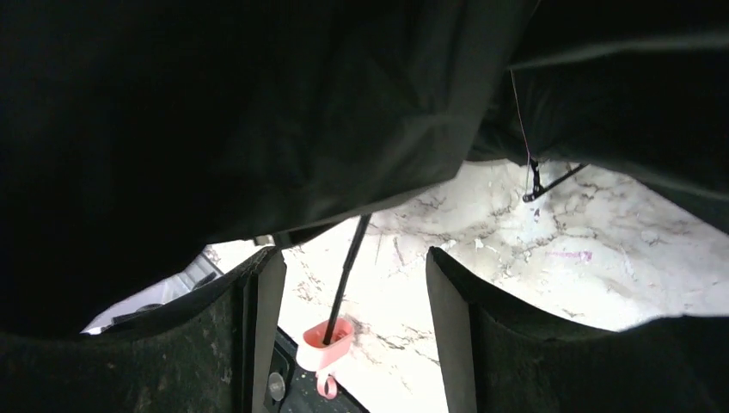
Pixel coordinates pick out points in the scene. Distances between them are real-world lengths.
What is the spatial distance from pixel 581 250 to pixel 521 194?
52mm

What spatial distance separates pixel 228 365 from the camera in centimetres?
8.8

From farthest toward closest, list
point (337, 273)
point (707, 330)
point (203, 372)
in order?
point (337, 273), point (203, 372), point (707, 330)

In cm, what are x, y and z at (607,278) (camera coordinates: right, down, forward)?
(14.0, 4.1, 21.5)

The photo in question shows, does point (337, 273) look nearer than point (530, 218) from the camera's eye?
No

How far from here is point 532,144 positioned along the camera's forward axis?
0.752 ft

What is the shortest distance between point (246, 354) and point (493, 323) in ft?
0.216

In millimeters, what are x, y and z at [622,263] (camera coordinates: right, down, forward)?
(146, 31, 211)

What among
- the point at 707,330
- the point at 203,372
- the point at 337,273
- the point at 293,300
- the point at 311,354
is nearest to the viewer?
the point at 707,330

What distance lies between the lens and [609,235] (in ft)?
0.711

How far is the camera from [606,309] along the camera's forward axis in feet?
0.704

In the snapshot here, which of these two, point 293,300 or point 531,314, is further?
point 293,300

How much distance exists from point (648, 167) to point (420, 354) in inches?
7.97

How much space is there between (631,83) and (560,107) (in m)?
0.036

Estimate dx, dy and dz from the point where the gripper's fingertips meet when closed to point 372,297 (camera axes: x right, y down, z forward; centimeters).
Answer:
(1.1, 6.1, 18.8)

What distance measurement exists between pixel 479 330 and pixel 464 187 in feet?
0.719

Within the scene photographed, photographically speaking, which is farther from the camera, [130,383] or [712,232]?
[712,232]

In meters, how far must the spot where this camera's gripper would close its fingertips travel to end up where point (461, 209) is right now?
0.156

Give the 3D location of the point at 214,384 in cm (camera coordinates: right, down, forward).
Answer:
(-3.3, 3.8, 8.1)

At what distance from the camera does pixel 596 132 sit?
0.208m

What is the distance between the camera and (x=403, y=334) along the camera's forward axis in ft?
1.020

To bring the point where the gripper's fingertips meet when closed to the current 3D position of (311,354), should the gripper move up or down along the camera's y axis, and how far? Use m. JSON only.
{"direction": "down", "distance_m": 0.095}

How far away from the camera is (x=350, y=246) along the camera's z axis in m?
0.344

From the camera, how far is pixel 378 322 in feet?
1.080

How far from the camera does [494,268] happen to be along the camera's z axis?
262mm

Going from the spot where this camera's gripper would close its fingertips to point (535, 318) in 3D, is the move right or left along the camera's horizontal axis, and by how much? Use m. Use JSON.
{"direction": "right", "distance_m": 0.040}
